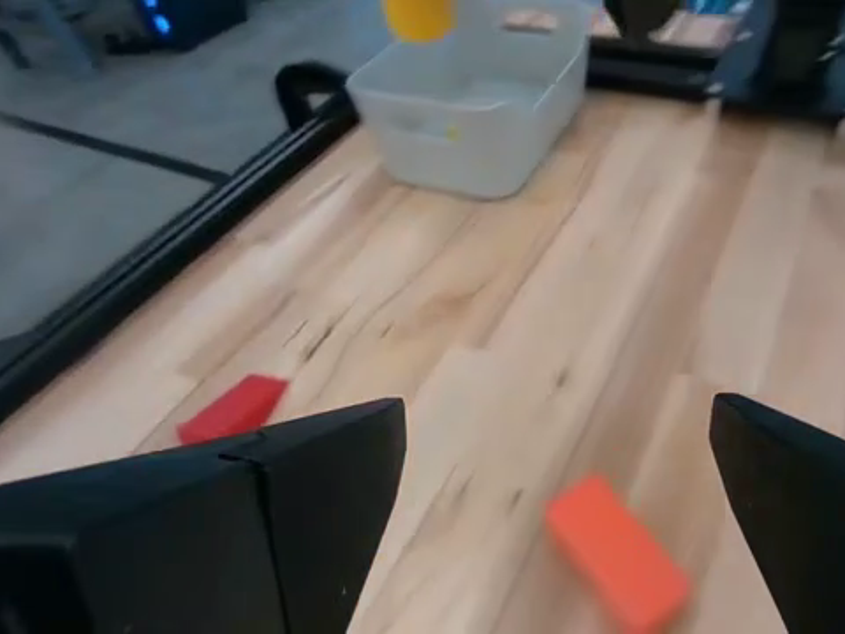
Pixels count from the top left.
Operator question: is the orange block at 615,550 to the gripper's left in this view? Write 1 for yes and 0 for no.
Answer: 0
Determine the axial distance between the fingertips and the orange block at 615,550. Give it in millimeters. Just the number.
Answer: 92
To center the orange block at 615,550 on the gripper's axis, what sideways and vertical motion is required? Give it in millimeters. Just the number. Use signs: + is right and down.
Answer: [34, 113]
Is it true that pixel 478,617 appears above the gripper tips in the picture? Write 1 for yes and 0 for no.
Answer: 0
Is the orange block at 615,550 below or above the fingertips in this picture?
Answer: below
